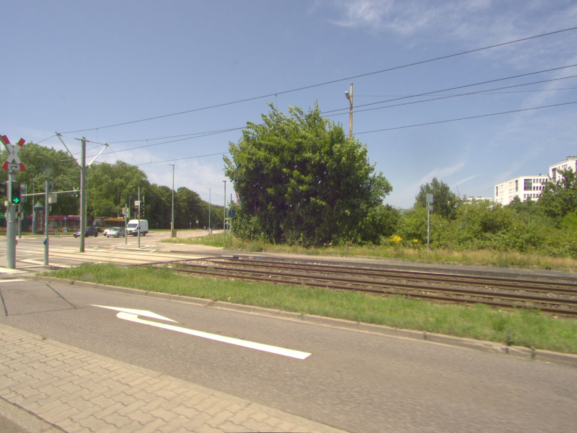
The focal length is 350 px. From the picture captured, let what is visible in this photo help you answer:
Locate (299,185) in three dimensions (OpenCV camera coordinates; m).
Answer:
(0.75, -2.08, 25.20)

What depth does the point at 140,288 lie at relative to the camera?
838cm

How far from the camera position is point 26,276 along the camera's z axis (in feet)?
34.8

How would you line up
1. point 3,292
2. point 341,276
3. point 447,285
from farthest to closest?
point 341,276 > point 447,285 > point 3,292

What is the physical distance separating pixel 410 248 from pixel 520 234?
5506 millimetres

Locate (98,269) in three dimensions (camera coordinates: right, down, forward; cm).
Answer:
(-622, 164, 1120)

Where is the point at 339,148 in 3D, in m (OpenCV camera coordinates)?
(3.11, -4.08, 22.25)

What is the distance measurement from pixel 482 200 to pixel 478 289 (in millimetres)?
13579

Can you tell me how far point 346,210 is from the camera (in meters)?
24.0

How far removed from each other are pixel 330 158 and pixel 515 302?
1752cm

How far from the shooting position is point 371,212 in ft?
77.8

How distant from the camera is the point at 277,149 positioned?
25730mm

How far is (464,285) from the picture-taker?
11.9m

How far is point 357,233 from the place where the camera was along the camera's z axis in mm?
24140

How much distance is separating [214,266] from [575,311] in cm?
1154

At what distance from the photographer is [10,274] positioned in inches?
432

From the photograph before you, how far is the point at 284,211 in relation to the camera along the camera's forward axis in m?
27.6

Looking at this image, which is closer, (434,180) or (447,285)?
(447,285)

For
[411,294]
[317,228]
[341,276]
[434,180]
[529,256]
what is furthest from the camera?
[434,180]

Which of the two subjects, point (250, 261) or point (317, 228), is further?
point (317, 228)

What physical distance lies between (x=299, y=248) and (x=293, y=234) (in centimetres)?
127

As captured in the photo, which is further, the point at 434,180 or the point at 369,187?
the point at 434,180

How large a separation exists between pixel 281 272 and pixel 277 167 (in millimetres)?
13034
